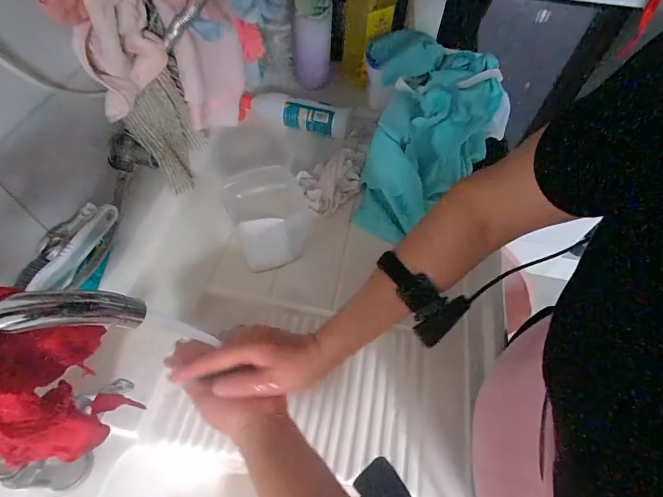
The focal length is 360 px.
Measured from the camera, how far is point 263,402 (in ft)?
1.23

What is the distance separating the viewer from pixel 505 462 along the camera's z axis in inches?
13.56

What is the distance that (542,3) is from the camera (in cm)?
88.2

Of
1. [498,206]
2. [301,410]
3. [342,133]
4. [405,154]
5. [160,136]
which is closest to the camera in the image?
[498,206]

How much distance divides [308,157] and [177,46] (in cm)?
33.1

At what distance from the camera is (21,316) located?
0.672 feet

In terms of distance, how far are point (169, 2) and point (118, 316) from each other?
1.201 feet

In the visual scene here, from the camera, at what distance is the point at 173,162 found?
57.1 cm

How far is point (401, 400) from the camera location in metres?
0.49

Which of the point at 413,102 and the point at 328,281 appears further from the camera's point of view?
the point at 413,102

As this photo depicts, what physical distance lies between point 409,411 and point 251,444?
8.78 inches

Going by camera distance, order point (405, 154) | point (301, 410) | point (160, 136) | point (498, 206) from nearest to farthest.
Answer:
point (498, 206)
point (301, 410)
point (160, 136)
point (405, 154)

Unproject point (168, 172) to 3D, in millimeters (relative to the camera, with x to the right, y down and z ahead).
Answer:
(-257, -120, 567)

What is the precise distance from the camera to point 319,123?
70.2cm

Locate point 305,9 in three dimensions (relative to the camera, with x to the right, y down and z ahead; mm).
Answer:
(-47, -433, 653)

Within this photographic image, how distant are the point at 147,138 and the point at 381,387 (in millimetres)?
489

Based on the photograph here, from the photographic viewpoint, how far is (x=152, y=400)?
461mm

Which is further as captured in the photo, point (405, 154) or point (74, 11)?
point (405, 154)

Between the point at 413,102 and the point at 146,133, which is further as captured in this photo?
the point at 413,102

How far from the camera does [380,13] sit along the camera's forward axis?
0.68 meters

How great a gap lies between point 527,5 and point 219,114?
83.7cm

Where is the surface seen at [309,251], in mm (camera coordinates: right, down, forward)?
(-36, 5, 597)

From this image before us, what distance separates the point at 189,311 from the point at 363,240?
29.8 centimetres
